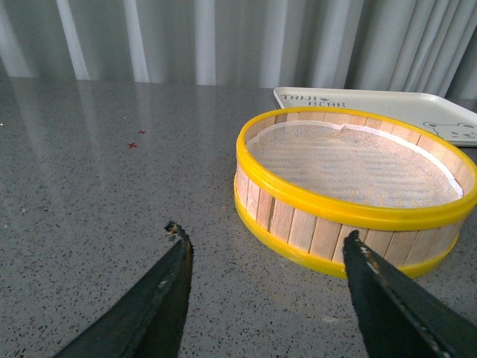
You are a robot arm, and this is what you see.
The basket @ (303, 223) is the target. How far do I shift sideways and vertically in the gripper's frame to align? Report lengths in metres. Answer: 0.040 to the right, then 0.068 down
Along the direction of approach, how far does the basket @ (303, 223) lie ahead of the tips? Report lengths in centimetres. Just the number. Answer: 10.1
